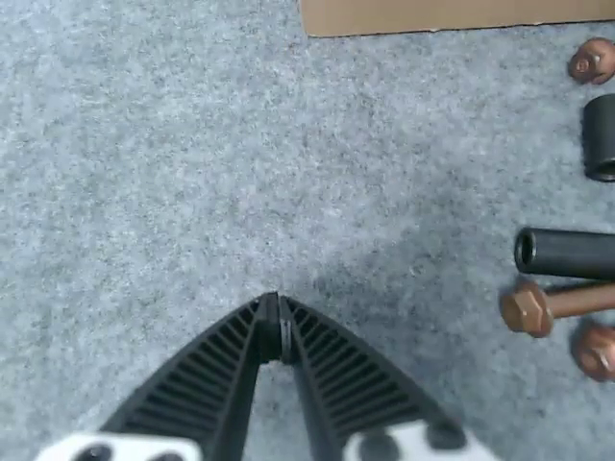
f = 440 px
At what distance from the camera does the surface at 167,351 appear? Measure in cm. approximately 16.2 cm
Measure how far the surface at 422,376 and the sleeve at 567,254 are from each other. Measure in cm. approximately 6.7 cm
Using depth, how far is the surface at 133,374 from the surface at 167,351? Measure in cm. approximately 1.4 cm
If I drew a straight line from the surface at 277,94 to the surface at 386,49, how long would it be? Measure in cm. approximately 5.7 cm
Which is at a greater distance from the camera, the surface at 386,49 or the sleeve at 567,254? the surface at 386,49
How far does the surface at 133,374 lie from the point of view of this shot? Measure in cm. approximately 16.0 cm
